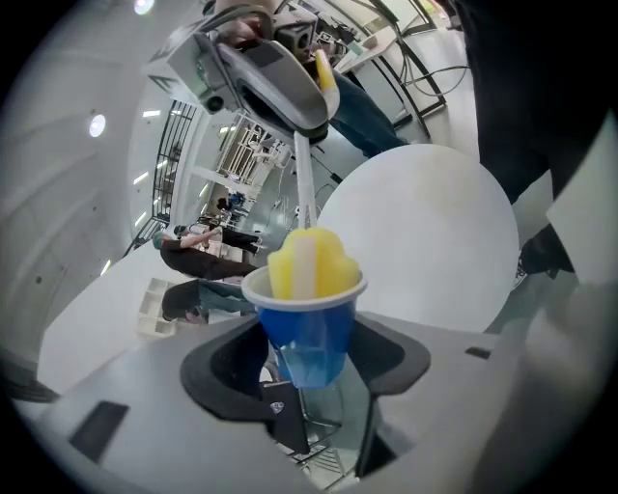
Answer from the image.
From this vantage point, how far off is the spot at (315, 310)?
6.6 cm.
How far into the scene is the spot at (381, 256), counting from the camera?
30.2 cm.
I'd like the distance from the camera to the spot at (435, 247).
22.0 cm.
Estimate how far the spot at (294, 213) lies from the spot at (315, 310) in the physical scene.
243.9 cm.
